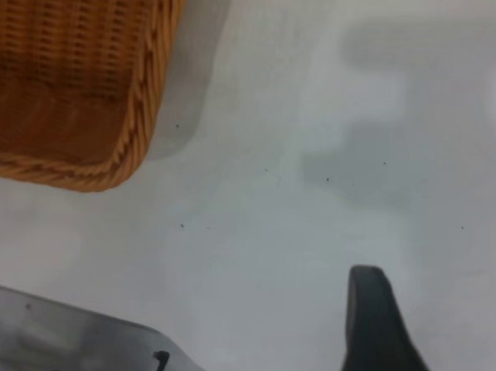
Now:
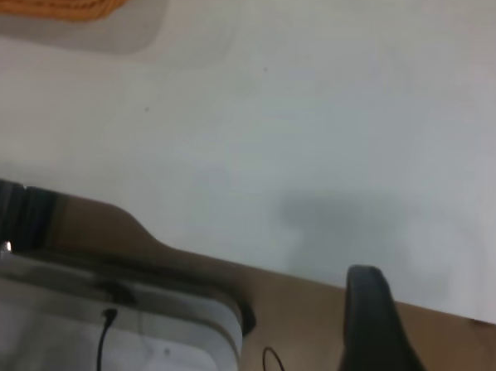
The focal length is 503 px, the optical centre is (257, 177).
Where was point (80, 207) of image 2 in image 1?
[114, 325]
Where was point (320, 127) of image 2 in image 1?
[392, 252]
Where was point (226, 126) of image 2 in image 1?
[274, 245]
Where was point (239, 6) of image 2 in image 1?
[291, 99]
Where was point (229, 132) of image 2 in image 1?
[278, 253]
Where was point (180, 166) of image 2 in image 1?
[221, 288]
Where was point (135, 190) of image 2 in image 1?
[172, 311]
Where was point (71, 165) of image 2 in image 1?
[101, 281]
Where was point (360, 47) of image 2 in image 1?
[451, 154]
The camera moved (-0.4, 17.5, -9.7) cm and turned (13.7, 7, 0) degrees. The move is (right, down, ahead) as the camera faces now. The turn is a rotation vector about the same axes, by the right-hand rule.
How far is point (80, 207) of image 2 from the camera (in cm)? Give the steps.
In image 1: (114, 325)
Lens distortion: small
With the camera's turn undone = (114, 325) rotated by (-13.7, -7, 0) degrees = (24, 480)
Parallax in y = 480 - 207 = 273 px
Pixels from centre = 480 - 177 = 303 px
Depth = (focal length × move down - pixels from centre × move ahead) / parallax = (503 × 17.5 - 303 × (-9.7)) / 273 = (8802.5 - (-2939.1)) / 273 = 11741.6 / 273 = 43.0 cm
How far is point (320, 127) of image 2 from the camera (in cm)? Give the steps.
In image 1: (392, 252)
Lens distortion: small
With the camera's turn undone = (392, 252) rotated by (-13.7, -7, 0) degrees = (334, 378)
Parallax in y = 378 - 127 = 251 px
Pixels from centre = 378 - 177 = 201 px
Depth = (focal length × move down - pixels from centre × move ahead) / parallax = (503 × 17.5 - 201 × (-9.7)) / 251 = (8802.5 - (-1949.7)) / 251 = 10752.2 / 251 = 42.8 cm
